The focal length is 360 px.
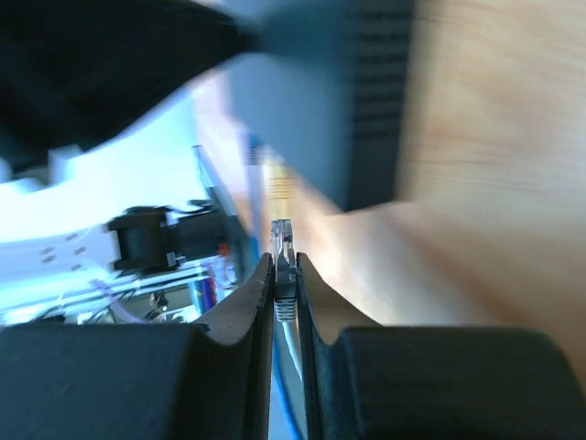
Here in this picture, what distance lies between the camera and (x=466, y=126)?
0.308ft

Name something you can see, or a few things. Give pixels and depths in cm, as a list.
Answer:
- grey-cabled plug [285,275]: 13.0 cm
- yellow plug [276,186]: 27.3 cm

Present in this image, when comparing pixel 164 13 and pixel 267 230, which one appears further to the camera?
pixel 267 230

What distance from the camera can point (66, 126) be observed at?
12.6cm

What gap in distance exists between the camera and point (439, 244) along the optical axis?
112 mm

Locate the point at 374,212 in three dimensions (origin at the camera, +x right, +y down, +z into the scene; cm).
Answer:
(3.5, -0.3, 14.6)

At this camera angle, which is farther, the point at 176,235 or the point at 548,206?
the point at 176,235

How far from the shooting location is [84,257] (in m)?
0.416

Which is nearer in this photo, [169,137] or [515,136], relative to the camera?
[515,136]

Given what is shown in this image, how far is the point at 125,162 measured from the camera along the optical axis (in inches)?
28.16

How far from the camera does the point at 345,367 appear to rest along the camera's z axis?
0.041 metres

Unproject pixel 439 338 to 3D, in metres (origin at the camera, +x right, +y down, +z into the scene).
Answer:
(0.014, 0.012, 0.034)

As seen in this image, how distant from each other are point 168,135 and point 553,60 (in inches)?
28.58

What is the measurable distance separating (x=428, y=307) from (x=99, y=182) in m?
0.743

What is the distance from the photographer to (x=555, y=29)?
70mm

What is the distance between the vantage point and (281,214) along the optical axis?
0.269 metres

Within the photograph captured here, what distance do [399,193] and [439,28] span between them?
53mm
